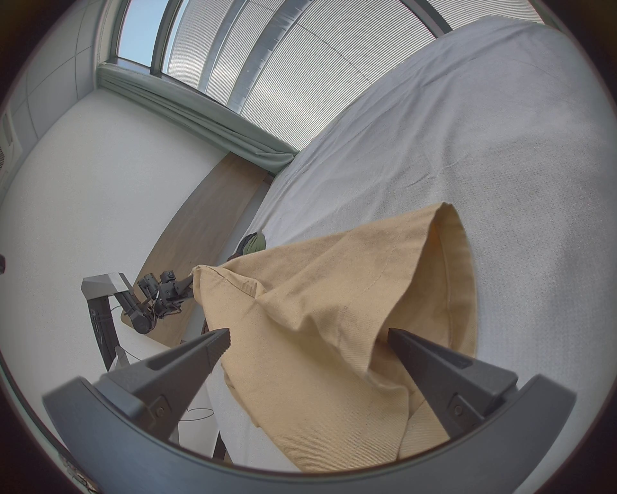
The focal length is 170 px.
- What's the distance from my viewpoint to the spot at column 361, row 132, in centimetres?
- 36.5 cm.
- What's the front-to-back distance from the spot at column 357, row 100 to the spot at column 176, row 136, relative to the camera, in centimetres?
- 34.8 cm.
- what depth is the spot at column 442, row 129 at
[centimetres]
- 14.8 cm.
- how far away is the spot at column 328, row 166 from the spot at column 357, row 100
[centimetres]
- 62.5 cm.
